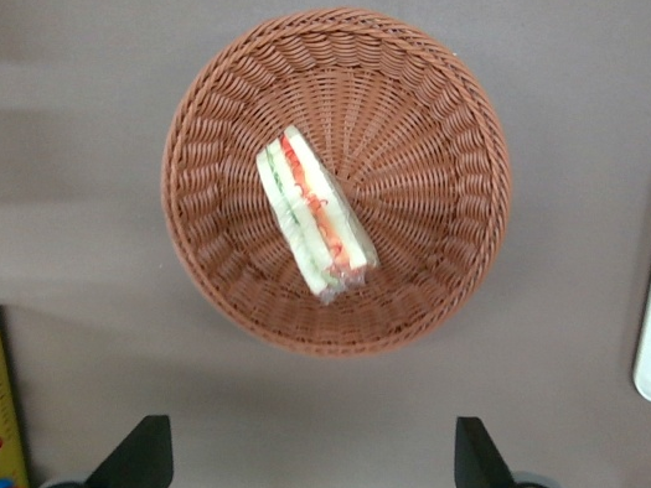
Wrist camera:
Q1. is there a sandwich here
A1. Yes.

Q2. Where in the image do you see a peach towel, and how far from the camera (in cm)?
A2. The camera can't see the peach towel from here.

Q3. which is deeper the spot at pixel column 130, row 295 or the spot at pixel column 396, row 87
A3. The spot at pixel column 130, row 295.

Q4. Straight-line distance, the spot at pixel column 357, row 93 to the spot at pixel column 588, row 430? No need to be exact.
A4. 44 centimetres.

